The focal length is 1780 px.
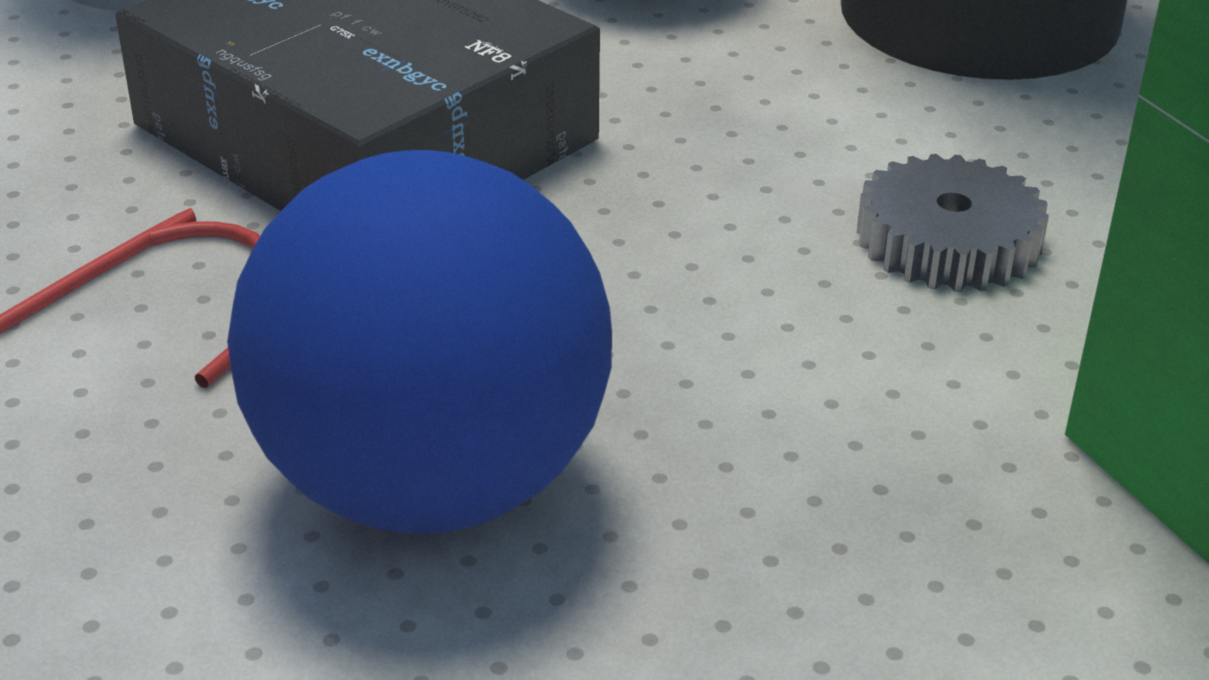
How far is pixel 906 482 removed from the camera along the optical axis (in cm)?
33.5

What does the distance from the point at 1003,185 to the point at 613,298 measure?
0.093 metres

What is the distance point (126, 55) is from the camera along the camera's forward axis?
42.3 cm

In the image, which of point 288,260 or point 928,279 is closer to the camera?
point 288,260

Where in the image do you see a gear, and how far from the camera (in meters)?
[952,222], 0.388 meters

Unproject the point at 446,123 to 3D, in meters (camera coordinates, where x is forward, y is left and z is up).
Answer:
(0.389, 0.034, 0.047)

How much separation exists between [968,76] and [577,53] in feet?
0.365

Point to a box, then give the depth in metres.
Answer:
(359, 84), 0.390 metres

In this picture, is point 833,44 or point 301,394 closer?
point 301,394

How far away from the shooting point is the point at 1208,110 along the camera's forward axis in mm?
286

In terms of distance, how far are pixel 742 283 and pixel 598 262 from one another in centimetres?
3.2

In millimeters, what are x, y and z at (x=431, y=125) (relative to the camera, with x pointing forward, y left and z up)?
(385, 37, 46)

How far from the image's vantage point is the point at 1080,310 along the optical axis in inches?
14.94

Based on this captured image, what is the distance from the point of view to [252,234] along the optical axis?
1.288 feet

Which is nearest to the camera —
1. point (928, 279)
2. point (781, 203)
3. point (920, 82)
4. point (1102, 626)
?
point (1102, 626)

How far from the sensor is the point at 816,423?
34.8 centimetres

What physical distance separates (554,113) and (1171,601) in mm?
181

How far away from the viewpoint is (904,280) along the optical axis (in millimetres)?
387

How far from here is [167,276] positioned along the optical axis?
1.265 ft
